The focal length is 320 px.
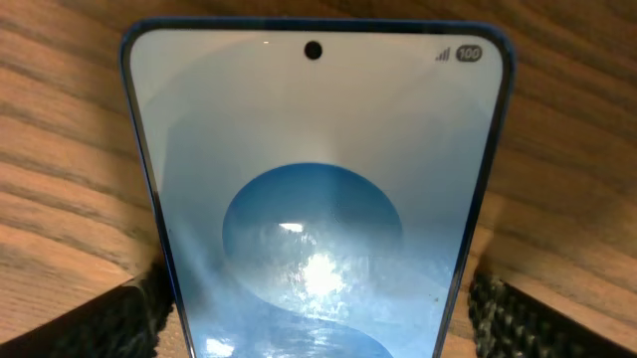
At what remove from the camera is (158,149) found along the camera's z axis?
7.3 centimetres

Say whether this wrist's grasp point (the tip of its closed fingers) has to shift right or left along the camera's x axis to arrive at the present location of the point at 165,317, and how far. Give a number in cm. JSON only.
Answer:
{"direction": "left", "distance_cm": 4.7}

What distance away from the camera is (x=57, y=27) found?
6.6 cm

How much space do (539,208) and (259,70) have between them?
0.252 feet

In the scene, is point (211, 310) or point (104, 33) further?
point (211, 310)

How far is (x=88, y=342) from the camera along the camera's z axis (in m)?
0.068

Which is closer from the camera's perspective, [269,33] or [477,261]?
[269,33]

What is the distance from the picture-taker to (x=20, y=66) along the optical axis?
6.9 cm

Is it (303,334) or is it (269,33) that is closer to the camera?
(269,33)

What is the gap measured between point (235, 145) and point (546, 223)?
0.082 meters

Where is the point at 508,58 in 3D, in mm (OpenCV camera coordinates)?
(39, -25, 67)

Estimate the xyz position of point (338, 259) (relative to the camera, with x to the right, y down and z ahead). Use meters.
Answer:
(0.004, 0.020, 0.082)

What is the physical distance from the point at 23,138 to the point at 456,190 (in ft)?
0.340

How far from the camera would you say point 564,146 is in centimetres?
7.5

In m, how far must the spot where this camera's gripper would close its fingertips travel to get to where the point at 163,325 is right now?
0.050

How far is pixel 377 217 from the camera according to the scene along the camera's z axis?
78 millimetres

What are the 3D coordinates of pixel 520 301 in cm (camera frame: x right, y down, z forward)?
(4.8, 3.0, 7.7)

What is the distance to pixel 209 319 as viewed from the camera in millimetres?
93

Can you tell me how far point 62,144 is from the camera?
0.252 ft

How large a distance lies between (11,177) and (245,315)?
7.0cm

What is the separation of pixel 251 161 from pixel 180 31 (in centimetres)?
2.9

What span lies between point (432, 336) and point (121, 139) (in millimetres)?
101

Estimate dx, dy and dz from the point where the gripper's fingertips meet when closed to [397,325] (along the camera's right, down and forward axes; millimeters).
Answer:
(23, 8, -3)

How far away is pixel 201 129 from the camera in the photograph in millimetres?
70
